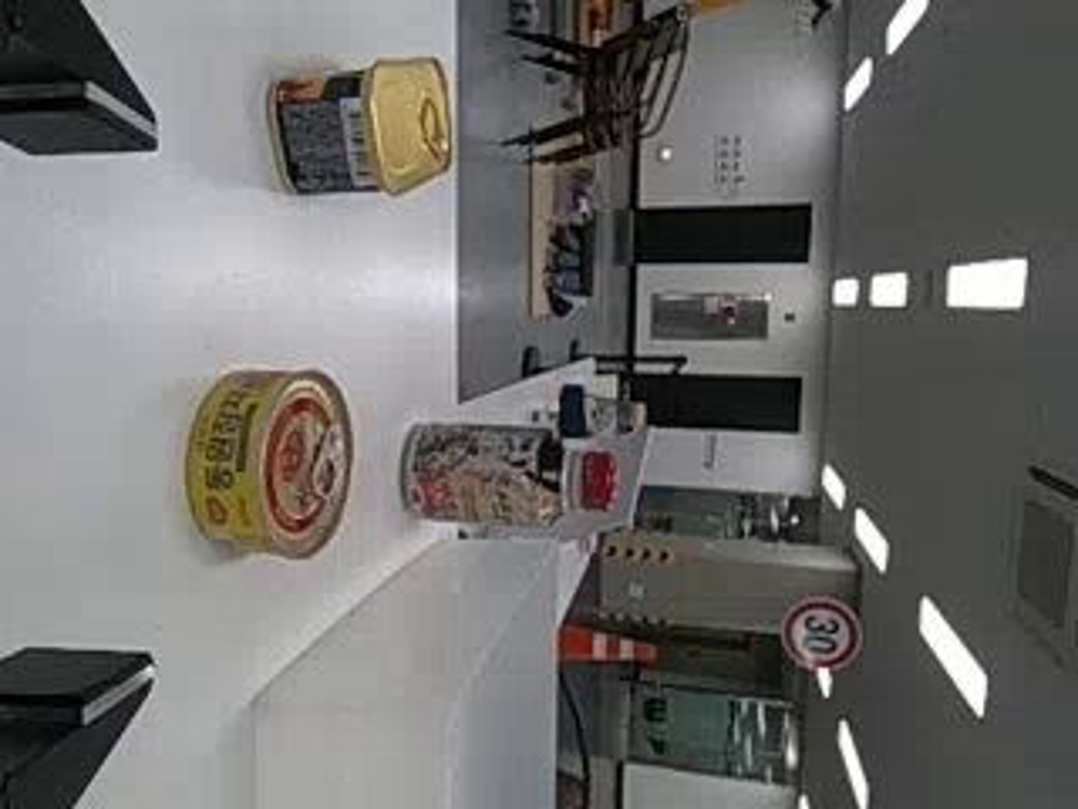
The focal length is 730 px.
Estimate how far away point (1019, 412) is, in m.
4.069
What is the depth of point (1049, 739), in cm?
357.0
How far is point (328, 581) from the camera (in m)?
0.382
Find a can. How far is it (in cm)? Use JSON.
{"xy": [274, 436], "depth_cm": 27.1}
